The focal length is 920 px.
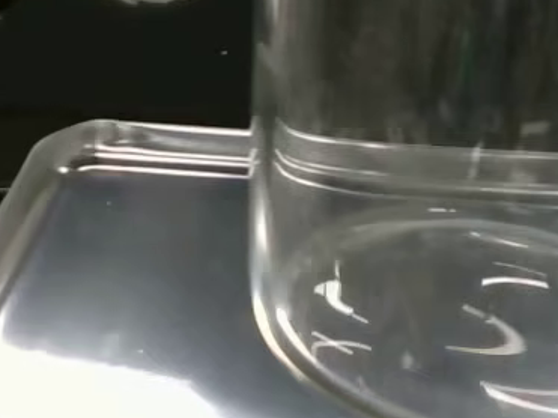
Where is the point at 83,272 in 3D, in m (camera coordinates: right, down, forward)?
(-0.063, 0.021, 0.293)

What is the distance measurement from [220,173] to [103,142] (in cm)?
5.0

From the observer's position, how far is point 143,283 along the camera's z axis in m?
0.289

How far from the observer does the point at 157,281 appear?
11.40 inches

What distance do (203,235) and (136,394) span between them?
0.233 feet

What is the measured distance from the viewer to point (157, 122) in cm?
36.4

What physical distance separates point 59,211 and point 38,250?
0.021m

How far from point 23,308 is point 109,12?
0.661 ft

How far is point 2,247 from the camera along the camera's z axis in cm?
30.3

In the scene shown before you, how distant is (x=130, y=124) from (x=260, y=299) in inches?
4.45

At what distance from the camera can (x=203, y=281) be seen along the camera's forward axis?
11.41 inches

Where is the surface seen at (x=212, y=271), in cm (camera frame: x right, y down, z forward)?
(-2.1, 2.0, 29.4)

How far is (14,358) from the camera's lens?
264 mm

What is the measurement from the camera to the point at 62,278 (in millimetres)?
290

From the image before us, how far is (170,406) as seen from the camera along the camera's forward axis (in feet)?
0.822

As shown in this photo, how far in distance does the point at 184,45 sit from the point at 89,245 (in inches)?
5.60

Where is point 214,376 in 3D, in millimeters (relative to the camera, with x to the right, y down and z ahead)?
(-18, 48, 259)

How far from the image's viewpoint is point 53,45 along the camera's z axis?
0.412m
